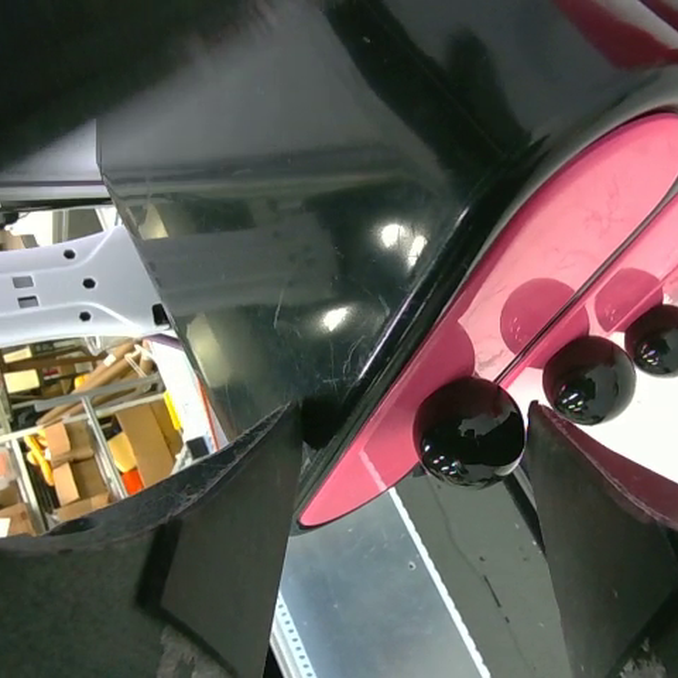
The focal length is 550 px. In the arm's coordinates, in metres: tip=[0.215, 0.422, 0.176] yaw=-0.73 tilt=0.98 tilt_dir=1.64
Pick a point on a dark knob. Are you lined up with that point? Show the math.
Dark knob: pixel (469, 424)
Where the gripper would land if it went straight down: (414, 417)
Offset right in the image: about 0.016 m
Offset up in the image: about 0.002 m
Image right, in the arm's axes = (cos(yaw), sin(yaw)) = (cos(-0.73), sin(-0.73)) = (0.745, -0.667)
Image up, in the arm's axes = (-sin(yaw), cos(yaw)) = (0.667, 0.745)
Move = offset right * image right + offset up * image up = 0.016 * (0.745, -0.667) + 0.002 * (0.667, 0.745) = (0.013, -0.009) m
New position = tip + move = (0.215, 0.422) + (0.013, -0.009) = (0.228, 0.413) m
Length of the move = sqrt(0.013^2 + (-0.009)^2) = 0.016 m
Lined up (within 0.02 m)? 0.016 < 0.02, so yes
